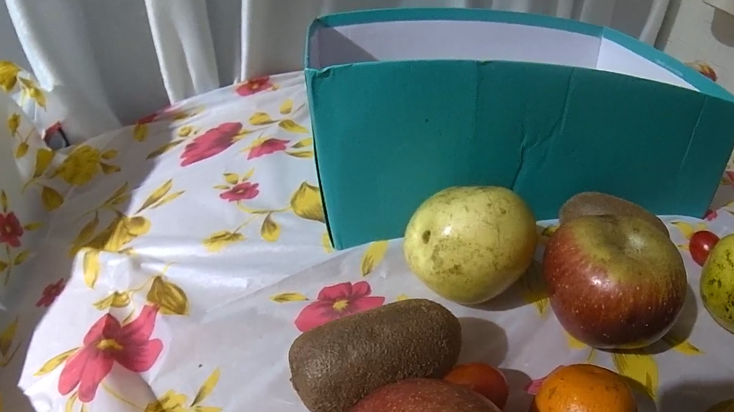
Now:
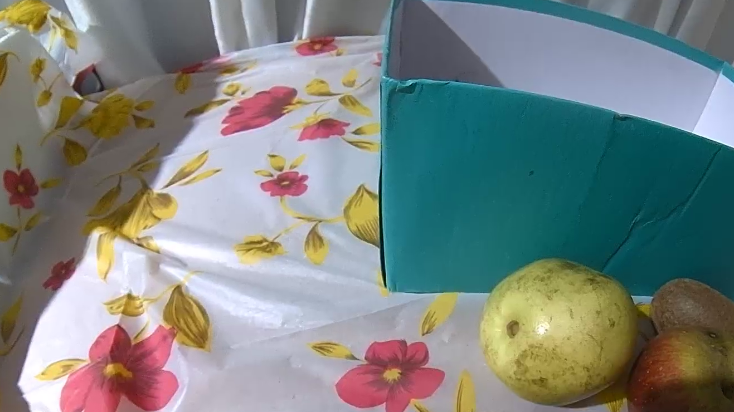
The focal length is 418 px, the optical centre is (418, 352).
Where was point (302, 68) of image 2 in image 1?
[244, 106]
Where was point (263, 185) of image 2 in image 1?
[222, 195]
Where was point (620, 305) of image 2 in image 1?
[509, 199]
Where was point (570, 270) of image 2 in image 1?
[466, 187]
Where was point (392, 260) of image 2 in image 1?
[334, 217]
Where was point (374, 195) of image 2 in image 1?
[314, 187]
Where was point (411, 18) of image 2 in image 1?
[325, 40]
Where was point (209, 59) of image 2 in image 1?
[161, 109]
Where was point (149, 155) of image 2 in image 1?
[119, 191]
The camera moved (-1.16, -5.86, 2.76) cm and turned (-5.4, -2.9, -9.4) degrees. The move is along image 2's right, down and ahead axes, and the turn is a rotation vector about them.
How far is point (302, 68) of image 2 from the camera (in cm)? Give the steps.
Match in image 1: (244, 106)
Lens distortion: too large to triangulate
Estimated depth ≈ 33.9 cm
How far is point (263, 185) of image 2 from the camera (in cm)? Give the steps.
Match in image 1: (222, 195)
Lens distortion: too large to triangulate
Estimated depth ≈ 24.5 cm
